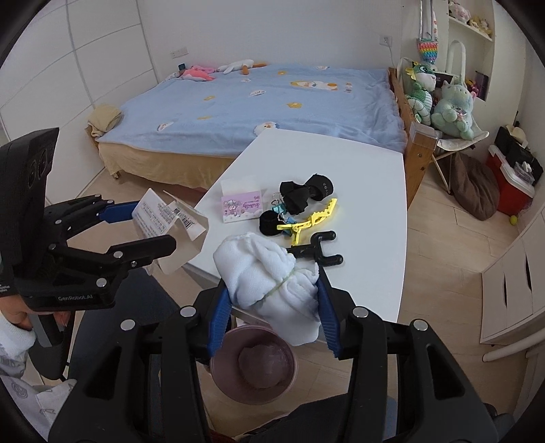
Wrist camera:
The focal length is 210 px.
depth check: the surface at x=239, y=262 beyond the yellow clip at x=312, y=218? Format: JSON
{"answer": false}
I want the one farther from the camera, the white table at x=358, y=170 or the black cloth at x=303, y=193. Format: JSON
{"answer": "white table"}
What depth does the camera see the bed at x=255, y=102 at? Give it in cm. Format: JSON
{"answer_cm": 84.6}
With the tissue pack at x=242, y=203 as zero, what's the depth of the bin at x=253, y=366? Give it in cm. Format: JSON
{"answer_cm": 20.5}
